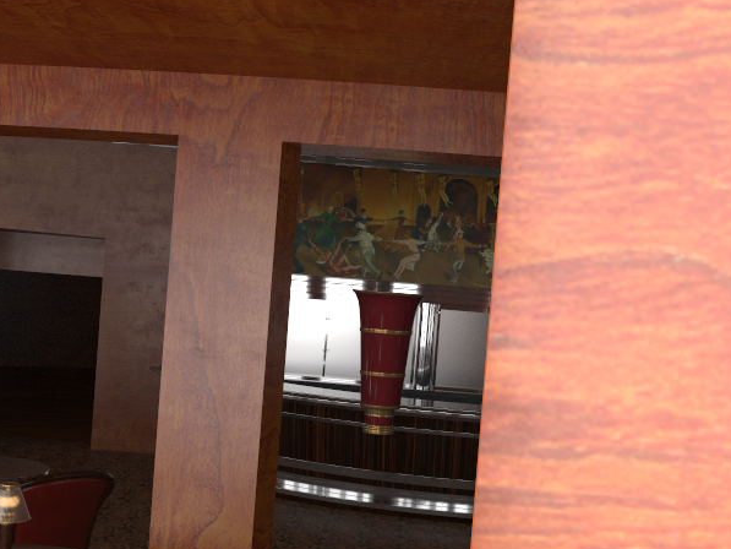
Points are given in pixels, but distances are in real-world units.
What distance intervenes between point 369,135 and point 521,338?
2569 millimetres

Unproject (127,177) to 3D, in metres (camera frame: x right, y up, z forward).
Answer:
(-2.73, 1.11, 12.85)

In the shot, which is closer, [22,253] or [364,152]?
[364,152]

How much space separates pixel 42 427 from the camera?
14.7 meters

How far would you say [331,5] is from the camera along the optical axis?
2.58 m

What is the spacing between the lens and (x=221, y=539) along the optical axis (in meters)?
3.48

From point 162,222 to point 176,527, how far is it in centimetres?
957

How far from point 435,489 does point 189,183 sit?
7.01 meters

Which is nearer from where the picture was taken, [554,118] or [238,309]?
[554,118]

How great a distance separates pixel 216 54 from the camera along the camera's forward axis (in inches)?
128

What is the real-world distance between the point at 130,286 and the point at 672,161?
40.2ft

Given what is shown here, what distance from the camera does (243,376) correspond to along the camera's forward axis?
137 inches

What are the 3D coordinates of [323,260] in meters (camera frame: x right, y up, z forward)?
(-0.49, 0.16, 13.01)

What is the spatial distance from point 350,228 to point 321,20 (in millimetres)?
10278

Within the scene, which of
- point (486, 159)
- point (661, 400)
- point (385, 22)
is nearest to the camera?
point (661, 400)

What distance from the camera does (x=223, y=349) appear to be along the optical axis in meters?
3.50

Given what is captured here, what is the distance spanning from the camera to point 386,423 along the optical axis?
18.8ft

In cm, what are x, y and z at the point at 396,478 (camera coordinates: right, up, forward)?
(29, -192, 1013)

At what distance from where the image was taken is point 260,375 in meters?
3.47

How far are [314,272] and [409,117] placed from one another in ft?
31.6

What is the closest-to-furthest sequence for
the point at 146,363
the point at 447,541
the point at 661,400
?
the point at 661,400 < the point at 447,541 < the point at 146,363

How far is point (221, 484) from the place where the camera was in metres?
3.48

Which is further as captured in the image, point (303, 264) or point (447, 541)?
point (303, 264)
